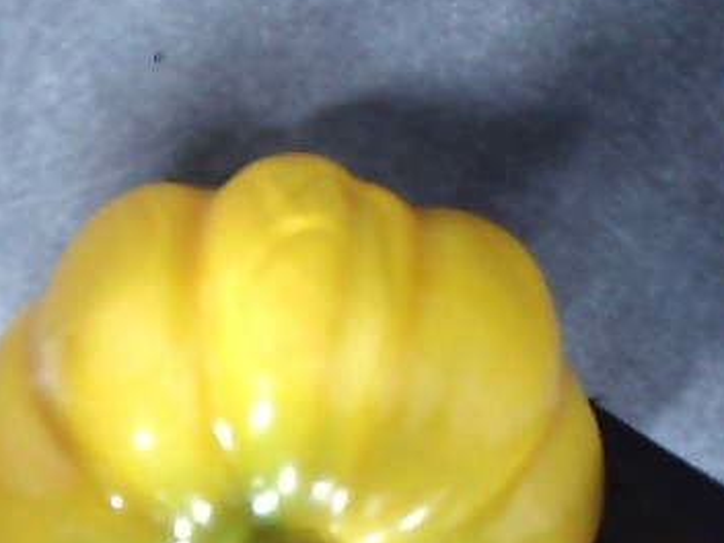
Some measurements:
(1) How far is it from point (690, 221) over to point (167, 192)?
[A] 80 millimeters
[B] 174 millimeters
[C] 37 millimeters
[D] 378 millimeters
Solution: [A] 80 millimeters
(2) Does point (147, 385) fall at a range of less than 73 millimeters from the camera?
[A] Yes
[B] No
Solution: [B] No
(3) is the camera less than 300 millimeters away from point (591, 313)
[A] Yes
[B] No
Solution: [A] Yes
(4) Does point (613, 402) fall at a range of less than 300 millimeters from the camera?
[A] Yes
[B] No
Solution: [A] Yes
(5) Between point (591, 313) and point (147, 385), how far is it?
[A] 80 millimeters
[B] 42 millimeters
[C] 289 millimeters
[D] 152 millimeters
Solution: [A] 80 millimeters
